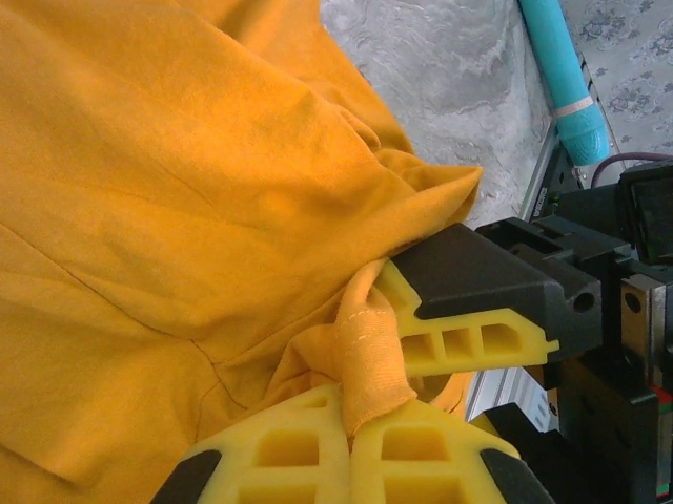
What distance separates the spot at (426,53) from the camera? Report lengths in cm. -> 30
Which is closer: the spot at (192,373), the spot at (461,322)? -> spot at (461,322)
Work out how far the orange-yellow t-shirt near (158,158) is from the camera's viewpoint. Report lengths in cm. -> 13
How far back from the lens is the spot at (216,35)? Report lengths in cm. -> 13
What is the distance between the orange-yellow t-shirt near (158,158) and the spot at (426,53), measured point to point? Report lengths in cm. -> 24
